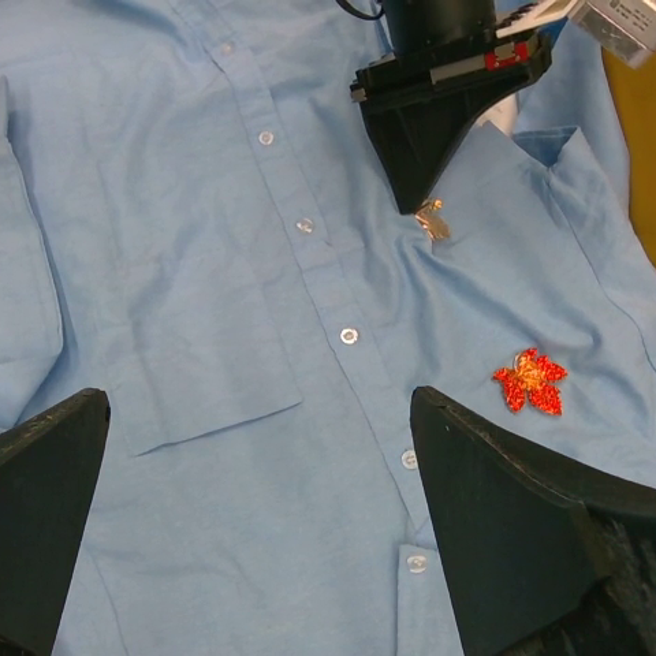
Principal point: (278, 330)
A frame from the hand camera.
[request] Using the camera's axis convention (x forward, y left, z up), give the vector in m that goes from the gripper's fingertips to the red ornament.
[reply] (0.207, -0.177, -0.008)
